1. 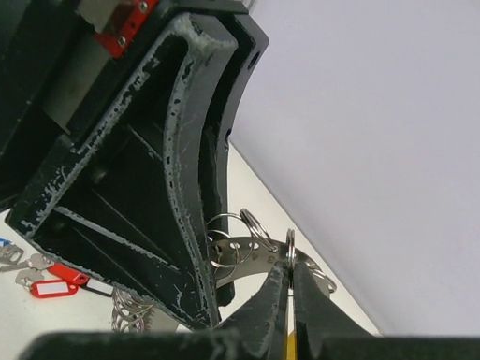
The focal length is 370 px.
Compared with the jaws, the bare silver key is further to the left in the image.
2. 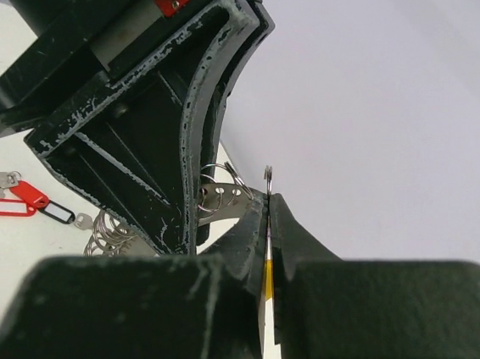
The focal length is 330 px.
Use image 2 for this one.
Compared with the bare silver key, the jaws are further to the right in the image.
